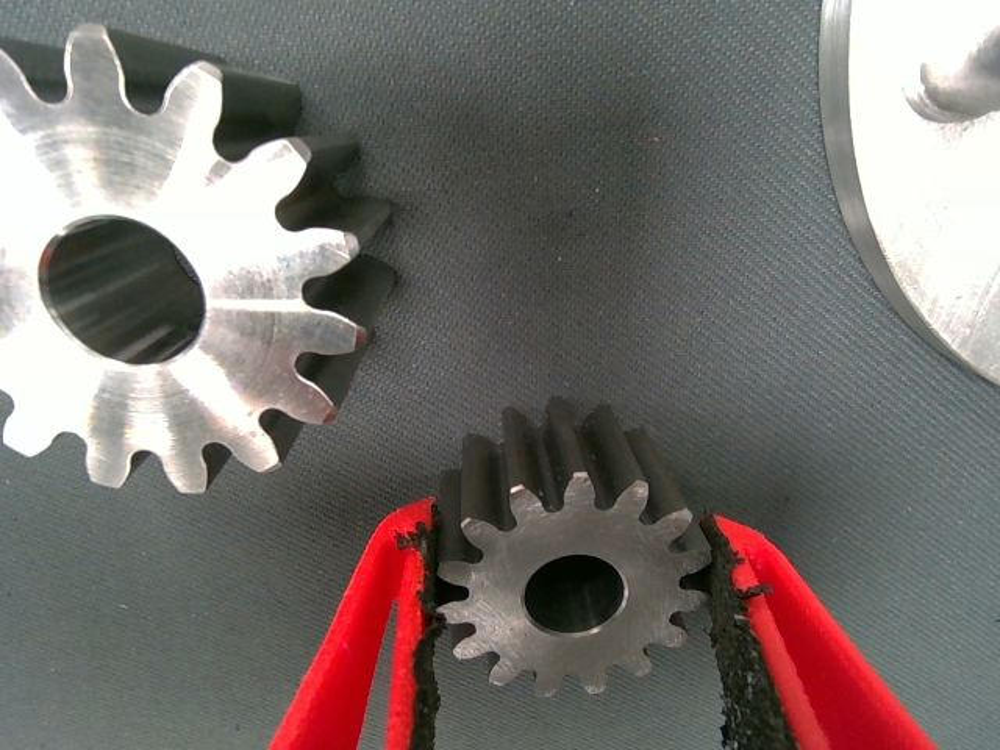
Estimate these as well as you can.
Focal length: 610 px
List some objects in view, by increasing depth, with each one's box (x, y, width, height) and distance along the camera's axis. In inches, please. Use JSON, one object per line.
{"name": "large silver metal gear", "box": [0, 25, 388, 467], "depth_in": 2.9}
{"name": "large silver metal gear", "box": [438, 400, 271, 295], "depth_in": 3.3}
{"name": "round silver metal plate", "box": [820, 0, 180, 383], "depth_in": 3.5}

